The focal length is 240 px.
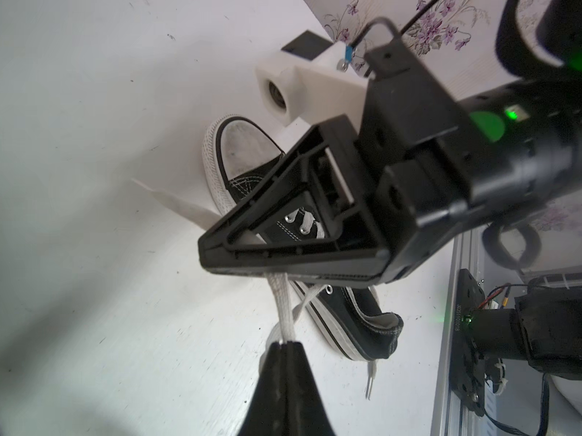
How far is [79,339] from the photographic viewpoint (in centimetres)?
14.3

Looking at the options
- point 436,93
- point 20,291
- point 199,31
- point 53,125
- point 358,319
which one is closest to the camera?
point 436,93

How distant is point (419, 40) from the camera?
0.47 metres

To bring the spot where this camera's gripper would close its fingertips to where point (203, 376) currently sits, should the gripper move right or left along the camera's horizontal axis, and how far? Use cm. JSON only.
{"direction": "left", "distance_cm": 6.1}

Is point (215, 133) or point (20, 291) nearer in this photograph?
point (20, 291)

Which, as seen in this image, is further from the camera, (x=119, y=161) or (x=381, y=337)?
(x=381, y=337)

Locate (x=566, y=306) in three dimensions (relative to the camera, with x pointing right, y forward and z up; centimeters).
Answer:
(33.8, 30.4, -10.1)

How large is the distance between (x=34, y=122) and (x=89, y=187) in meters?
0.05

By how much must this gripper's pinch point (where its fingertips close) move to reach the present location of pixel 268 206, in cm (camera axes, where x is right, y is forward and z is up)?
(-1.1, 3.0, 5.5)

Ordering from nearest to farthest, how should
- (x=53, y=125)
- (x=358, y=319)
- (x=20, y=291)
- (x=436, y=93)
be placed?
(x=436, y=93), (x=20, y=291), (x=53, y=125), (x=358, y=319)

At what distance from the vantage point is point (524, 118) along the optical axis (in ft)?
0.31

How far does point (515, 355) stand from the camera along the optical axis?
1.106 feet

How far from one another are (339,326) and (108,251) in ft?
0.62

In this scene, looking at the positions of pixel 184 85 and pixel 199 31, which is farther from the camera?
pixel 199 31

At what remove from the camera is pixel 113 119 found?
0.19 m

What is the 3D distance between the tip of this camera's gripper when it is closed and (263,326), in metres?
0.12

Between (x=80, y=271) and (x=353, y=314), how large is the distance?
0.21 m

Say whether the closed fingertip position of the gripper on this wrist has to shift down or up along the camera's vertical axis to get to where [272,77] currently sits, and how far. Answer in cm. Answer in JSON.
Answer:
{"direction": "up", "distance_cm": 11.6}

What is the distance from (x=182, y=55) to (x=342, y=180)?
0.23 metres

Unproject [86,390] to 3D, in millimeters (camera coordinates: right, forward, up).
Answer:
(-117, 139, -92)

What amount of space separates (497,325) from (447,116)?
40.4 cm

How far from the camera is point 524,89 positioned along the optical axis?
0.10 m

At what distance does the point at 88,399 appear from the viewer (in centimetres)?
13.9

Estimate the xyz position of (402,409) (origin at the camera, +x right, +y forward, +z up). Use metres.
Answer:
(0.123, 0.271, -0.197)

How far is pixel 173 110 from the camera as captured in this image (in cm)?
21.9

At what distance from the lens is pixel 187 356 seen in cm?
17.2

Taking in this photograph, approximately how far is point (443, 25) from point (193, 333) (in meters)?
0.59
